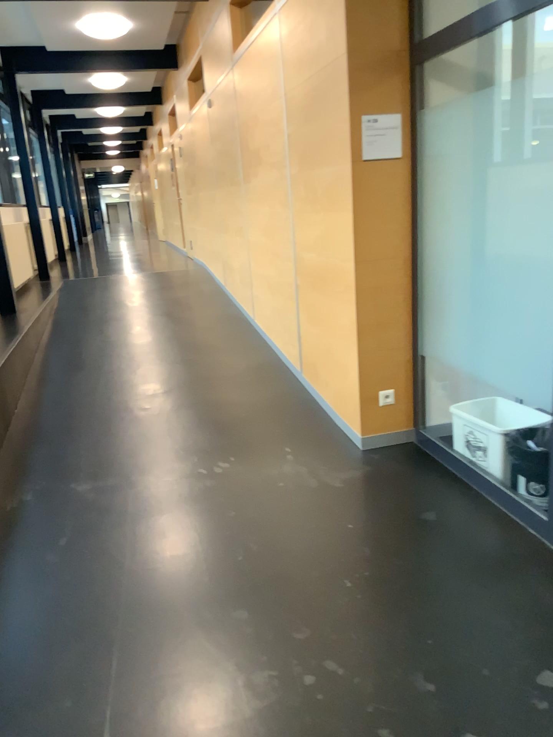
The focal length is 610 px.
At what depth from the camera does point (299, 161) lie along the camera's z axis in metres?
3.94

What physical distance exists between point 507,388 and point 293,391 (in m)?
2.00

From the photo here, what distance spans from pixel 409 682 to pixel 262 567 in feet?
2.51

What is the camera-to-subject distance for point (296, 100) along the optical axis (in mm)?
3846

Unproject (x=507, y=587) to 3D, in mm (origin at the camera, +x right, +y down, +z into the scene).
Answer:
(828, 811, 2182)

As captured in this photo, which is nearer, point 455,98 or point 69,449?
point 455,98

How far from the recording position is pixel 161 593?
229 cm

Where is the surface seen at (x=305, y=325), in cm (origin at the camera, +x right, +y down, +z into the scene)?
(21, -24, 422)

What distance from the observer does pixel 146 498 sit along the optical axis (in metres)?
3.04

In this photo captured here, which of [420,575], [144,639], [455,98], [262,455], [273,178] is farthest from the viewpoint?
[273,178]

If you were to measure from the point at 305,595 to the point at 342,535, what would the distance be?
1.42 feet

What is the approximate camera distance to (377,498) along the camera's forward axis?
2902mm

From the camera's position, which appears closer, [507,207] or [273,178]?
[507,207]

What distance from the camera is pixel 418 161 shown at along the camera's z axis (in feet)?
10.2

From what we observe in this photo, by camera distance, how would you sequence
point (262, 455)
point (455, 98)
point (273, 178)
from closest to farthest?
point (455, 98) < point (262, 455) < point (273, 178)

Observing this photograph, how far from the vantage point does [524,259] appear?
2.37 meters

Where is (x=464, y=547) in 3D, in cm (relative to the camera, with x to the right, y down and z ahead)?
(76, 75, 245)

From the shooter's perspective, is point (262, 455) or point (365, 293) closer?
point (365, 293)

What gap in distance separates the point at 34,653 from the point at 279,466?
1568 millimetres

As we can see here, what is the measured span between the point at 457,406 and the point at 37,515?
7.19 feet

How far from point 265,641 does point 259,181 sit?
3.82m

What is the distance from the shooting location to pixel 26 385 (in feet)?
15.1

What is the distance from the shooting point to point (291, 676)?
186 centimetres
